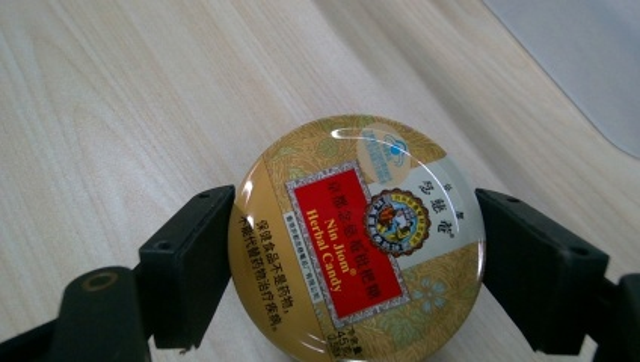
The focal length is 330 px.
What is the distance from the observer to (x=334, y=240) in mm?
75

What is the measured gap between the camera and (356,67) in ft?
0.453

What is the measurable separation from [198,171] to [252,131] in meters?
0.026

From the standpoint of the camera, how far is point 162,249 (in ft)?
0.199

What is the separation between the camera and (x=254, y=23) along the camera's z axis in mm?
142

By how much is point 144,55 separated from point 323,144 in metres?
0.106

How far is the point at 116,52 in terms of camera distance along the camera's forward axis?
139 mm

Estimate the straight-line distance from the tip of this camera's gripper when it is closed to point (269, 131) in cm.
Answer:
4.4

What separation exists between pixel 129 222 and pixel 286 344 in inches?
3.42

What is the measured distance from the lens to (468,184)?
0.078 metres

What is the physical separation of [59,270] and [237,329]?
0.230ft

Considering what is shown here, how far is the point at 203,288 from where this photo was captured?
0.070 meters

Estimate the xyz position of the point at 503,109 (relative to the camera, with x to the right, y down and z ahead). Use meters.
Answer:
(0.076, -0.029, 0.135)

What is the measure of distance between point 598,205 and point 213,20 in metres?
0.175

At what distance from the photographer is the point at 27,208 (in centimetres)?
12.5

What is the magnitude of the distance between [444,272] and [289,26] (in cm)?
11.8

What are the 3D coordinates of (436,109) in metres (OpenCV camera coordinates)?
(0.048, -0.029, 0.135)

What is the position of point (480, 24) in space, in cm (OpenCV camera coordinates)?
(7.1, -6.8, 14.3)

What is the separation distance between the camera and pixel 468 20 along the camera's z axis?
14.3 centimetres

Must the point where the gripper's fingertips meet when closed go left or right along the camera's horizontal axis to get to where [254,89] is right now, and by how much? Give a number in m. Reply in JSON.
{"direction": "left", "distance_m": 0.036}

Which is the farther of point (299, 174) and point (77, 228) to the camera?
point (77, 228)

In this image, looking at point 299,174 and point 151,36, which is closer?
point 299,174

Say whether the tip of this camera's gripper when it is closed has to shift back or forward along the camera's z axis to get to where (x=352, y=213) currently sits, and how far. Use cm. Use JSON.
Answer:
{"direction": "back", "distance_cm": 3.6}

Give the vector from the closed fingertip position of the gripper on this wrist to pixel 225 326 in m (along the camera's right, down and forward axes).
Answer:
(-0.043, 0.046, 0.005)
